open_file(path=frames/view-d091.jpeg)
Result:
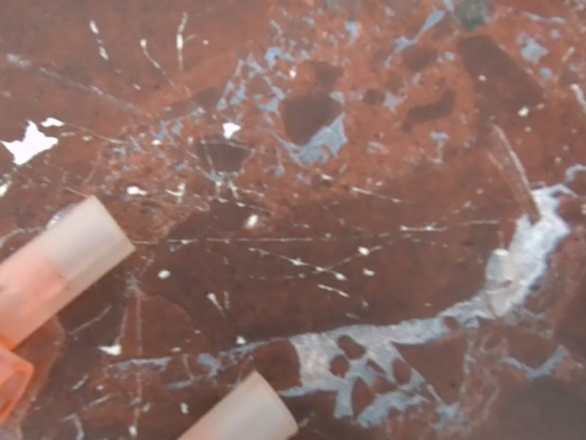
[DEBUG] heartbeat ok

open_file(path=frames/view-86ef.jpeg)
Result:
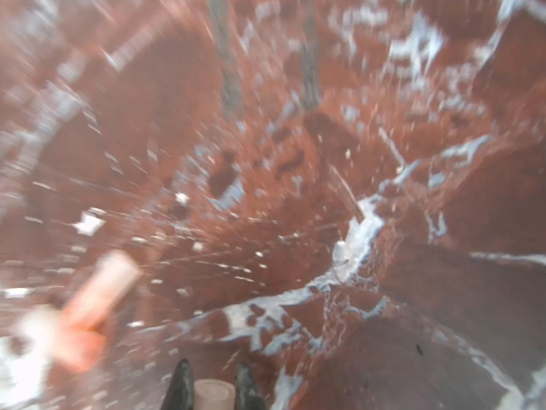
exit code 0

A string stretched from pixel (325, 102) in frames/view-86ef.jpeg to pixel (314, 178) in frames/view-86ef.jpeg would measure 3.9 cm.
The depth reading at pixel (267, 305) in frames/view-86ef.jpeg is 13.6 cm.
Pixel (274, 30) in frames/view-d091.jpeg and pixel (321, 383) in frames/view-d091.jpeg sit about 9.3 cm from each other.
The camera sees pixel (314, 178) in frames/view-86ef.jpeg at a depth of 15.0 cm.
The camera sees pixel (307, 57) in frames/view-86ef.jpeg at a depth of 16.4 cm.
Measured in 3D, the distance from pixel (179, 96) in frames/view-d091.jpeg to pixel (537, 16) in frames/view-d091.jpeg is 11.1 cm.
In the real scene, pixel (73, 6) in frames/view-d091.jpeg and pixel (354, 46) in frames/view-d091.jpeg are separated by 8.0 cm, point to point.
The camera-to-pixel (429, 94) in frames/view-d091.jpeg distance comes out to 13.7 cm.
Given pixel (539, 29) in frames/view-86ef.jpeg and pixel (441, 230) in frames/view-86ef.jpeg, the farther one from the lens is pixel (539, 29) in frames/view-86ef.jpeg.
